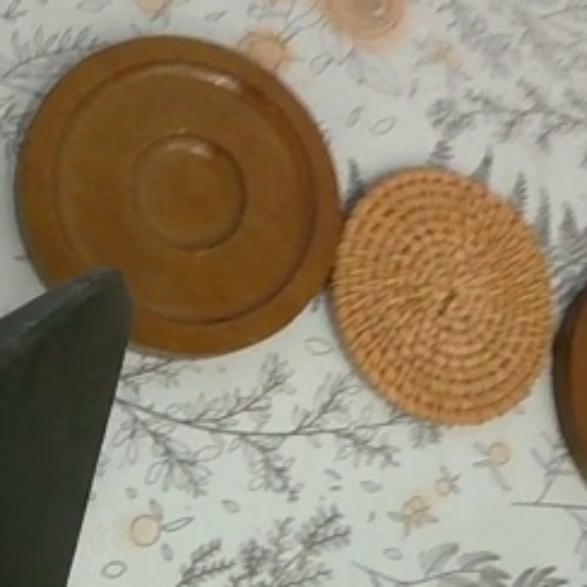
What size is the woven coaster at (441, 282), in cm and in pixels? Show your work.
Actual size ≈ 9.4 cm
Opposite edges: (442, 172), (442, 422)
Size in pixels = 422 - 172 = 250 px
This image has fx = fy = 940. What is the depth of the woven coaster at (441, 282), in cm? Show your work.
Distance = focal length * actual size / size in pixels = 940 * 9.4 / 250 = 35.3 cm
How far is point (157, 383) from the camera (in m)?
0.29
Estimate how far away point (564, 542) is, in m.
0.35
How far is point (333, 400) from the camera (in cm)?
32.2
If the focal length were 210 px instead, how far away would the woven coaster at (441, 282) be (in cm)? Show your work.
Distance = focal length * actual size / size in pixels = 210 * 9.4 / 250 = 7.9 cm
